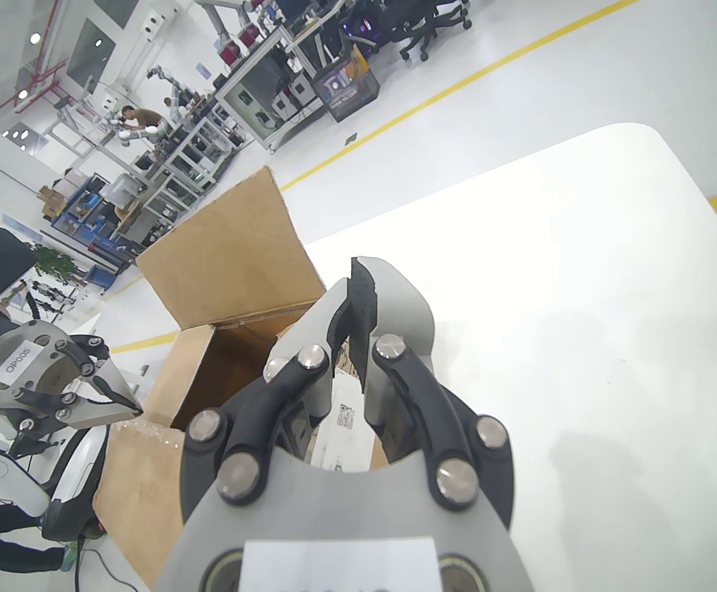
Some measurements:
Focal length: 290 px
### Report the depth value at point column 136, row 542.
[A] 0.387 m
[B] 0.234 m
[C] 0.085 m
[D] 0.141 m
[B]

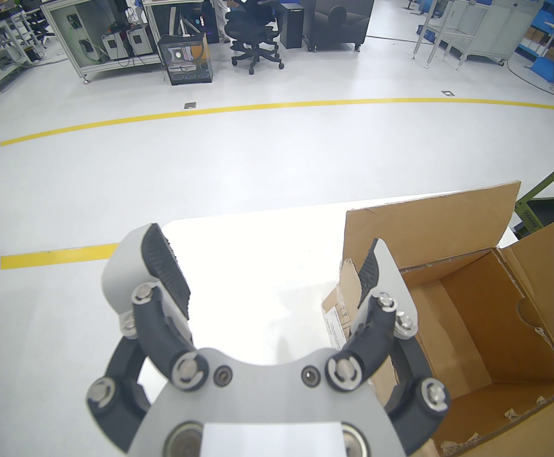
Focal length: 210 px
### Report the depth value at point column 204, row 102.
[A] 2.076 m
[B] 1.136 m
[A]

